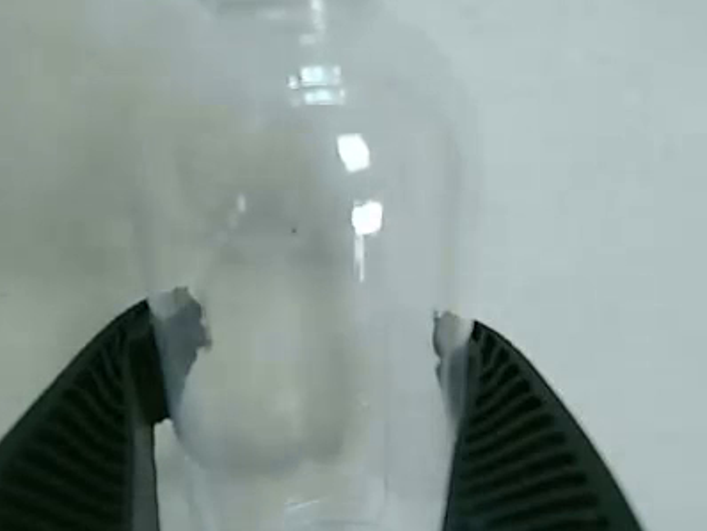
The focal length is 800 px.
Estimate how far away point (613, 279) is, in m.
0.16
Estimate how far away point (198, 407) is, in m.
0.15
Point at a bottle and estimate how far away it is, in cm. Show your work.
Pixel: (302, 198)
Edge pixels: (149, 274), (459, 267)
Span in the image = √((459 - 149)² + (274 - 267)²) = 310 px
Physical span ≈ 5.7 cm
Depth = focal length × physical span / span in the image = 800 × 5.7 / 310 = 14.7 cm
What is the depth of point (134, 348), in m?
0.12
